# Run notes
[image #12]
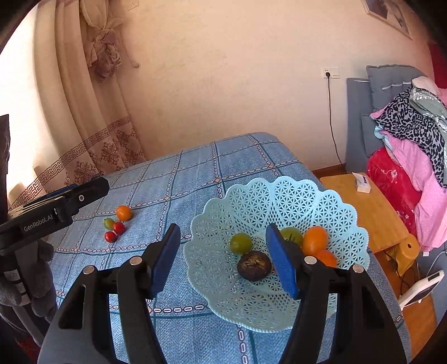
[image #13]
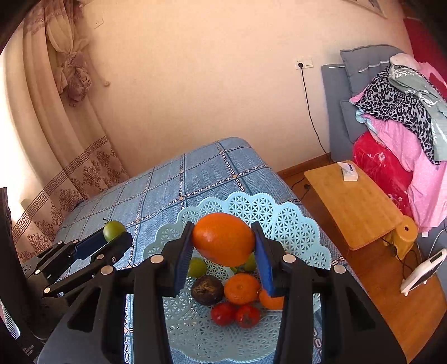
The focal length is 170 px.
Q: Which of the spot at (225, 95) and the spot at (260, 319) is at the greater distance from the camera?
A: The spot at (225, 95)
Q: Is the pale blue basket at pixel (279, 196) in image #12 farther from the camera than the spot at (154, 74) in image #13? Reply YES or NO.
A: NO
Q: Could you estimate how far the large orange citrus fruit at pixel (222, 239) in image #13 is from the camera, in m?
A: About 0.10 meters
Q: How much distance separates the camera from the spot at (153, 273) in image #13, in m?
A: About 0.06 meters
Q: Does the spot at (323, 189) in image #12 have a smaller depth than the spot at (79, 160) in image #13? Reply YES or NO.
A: YES
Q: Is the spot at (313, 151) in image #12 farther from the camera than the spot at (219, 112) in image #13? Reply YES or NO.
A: YES
